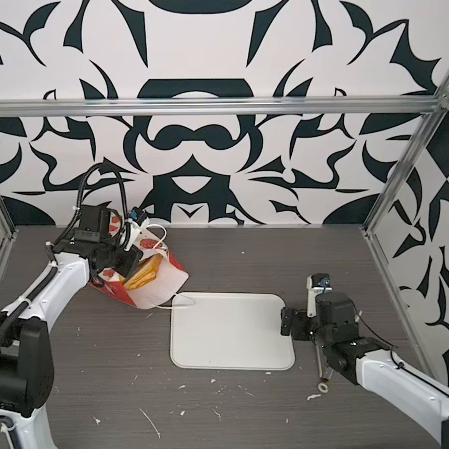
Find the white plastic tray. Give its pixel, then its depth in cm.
(241, 332), 98.1 cm
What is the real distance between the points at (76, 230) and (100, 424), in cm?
43.3
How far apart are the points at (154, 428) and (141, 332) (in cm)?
23.8
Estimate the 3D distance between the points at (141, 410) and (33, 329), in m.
0.46
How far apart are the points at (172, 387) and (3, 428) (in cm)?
43.7
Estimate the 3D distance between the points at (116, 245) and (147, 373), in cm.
33.2
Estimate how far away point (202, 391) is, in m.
0.89
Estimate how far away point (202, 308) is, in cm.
103.9
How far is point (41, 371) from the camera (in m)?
0.52
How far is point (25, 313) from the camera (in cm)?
52.4
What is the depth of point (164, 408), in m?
0.87
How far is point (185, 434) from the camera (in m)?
0.84
